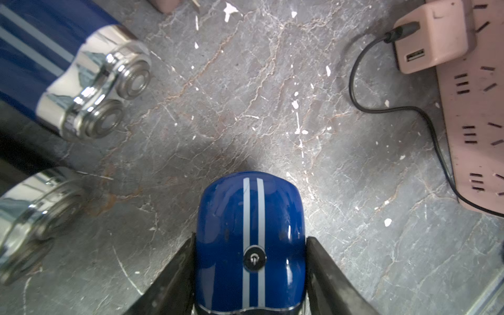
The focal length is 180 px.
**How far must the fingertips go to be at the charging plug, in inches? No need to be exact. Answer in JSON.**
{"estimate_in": 7}

